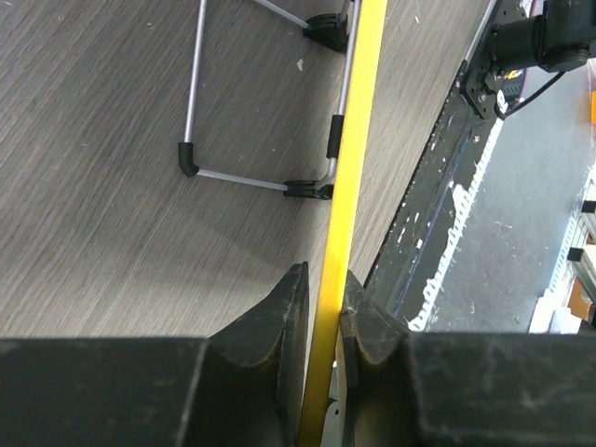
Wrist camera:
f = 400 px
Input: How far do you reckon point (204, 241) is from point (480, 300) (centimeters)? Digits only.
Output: 45.2
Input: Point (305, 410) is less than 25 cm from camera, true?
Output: Yes.
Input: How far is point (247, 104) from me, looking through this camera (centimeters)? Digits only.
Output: 33.7
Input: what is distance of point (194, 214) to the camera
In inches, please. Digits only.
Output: 12.5
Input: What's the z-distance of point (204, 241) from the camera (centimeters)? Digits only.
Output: 32.5
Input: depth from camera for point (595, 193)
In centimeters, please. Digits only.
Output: 85.3
